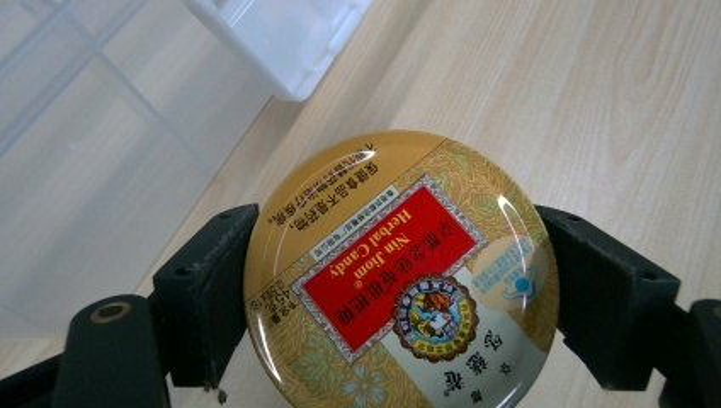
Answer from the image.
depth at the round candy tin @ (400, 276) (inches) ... 3.0
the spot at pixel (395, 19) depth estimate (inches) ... 8.1
